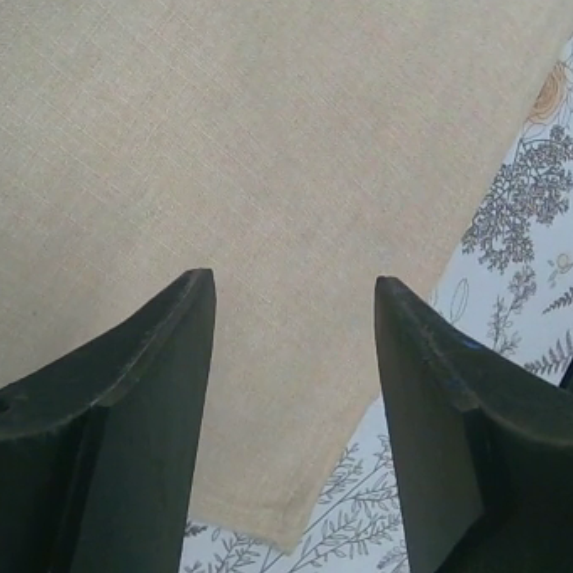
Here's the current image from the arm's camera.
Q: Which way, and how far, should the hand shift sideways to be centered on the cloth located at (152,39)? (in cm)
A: 5.0 to the left
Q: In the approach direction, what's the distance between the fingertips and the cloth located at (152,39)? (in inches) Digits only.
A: 4.3
